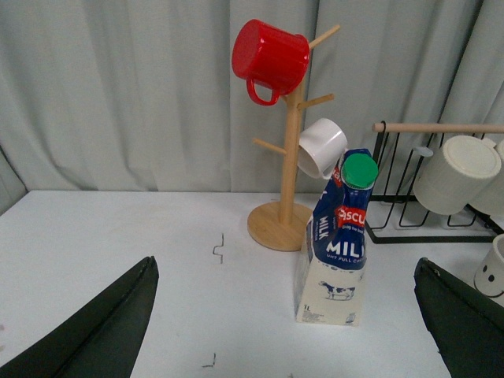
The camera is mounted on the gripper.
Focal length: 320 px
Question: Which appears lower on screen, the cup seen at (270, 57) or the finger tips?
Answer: The finger tips.

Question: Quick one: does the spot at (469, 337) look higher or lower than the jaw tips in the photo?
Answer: Lower.

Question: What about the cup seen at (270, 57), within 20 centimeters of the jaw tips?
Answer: No.

